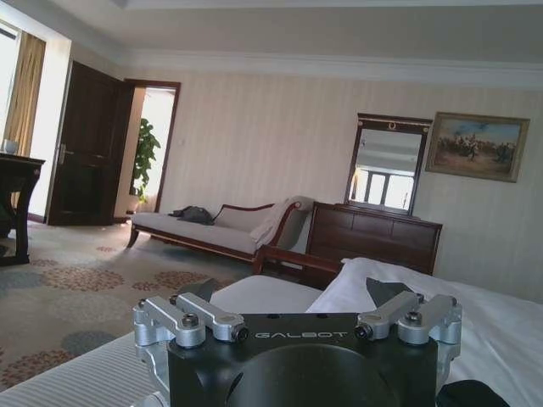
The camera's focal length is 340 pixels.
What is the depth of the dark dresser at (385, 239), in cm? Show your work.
True size: about 114.8 cm
Edges: (310, 227), (437, 249)
Apparent size = sqrt((437 - 310)^2 + (249 - 227)^2) = 129 px
Depth = focal length * true size / apparent size = 340 * 114.8 / 129 = 302.6 cm
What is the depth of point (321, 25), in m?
3.08
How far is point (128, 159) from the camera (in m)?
4.95
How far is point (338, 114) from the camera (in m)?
3.72
